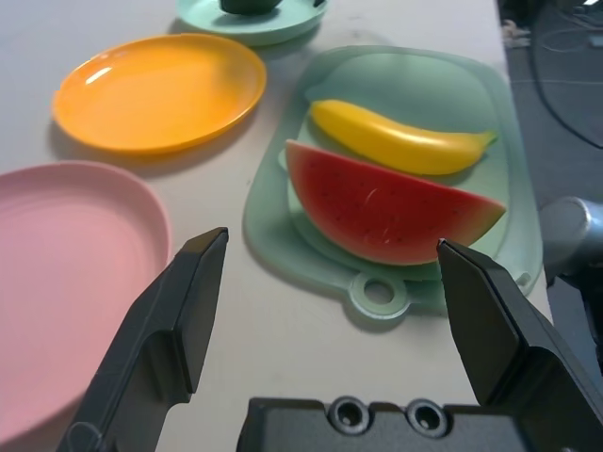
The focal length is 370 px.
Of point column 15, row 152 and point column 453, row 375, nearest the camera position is point column 453, row 375.
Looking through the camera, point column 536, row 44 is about 204.6 centimeters away.
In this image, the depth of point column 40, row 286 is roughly 24.6 centimeters.
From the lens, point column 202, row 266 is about 9.9 centimeters away.
